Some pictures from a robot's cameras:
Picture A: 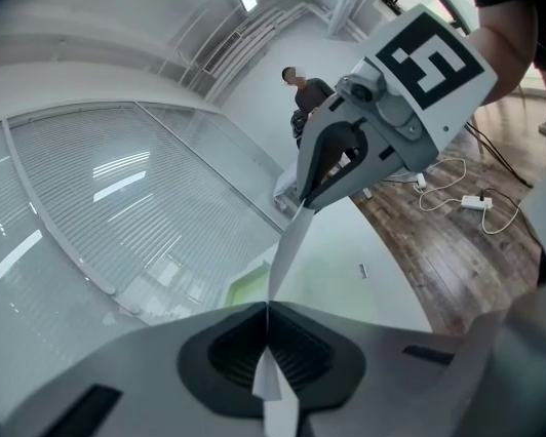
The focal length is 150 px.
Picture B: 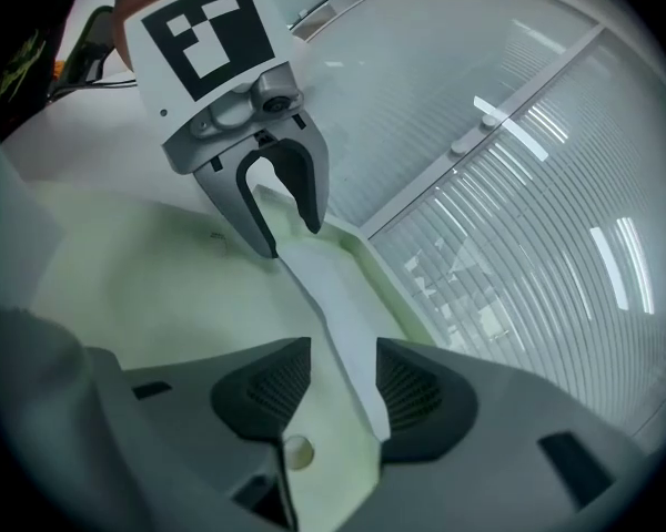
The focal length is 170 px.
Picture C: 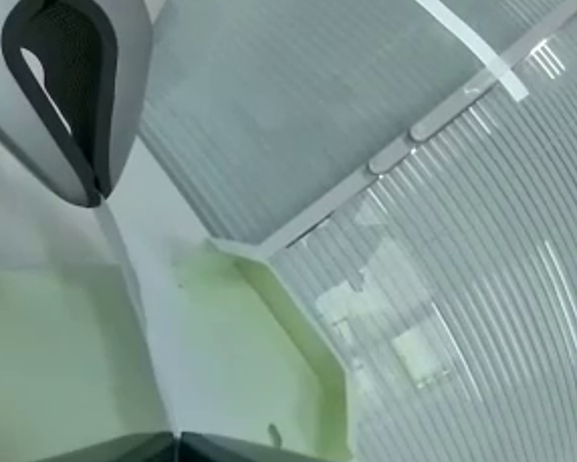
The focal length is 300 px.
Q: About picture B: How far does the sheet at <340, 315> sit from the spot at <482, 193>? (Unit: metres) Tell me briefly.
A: 0.35 meters or so.
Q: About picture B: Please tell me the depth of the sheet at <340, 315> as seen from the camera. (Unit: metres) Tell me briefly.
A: Maybe 0.22 meters.
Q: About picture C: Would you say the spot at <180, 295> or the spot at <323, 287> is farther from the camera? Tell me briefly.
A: Farther: the spot at <323, 287>
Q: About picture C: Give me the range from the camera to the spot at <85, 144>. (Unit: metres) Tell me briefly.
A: Roughly 0.12 meters.
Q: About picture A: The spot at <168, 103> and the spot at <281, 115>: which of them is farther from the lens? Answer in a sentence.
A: I'd go with the spot at <281, 115>.
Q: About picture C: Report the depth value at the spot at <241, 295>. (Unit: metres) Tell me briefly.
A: 0.50 meters.
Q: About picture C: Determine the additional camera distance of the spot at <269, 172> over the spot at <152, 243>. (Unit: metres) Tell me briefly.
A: by 0.26 meters
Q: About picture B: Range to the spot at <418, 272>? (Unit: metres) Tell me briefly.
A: Close to 0.33 meters.
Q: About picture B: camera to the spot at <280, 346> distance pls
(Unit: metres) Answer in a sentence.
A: The spot at <280, 346> sits about 0.09 meters away.
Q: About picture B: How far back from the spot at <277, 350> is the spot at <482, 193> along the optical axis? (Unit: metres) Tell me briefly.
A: About 0.16 meters.
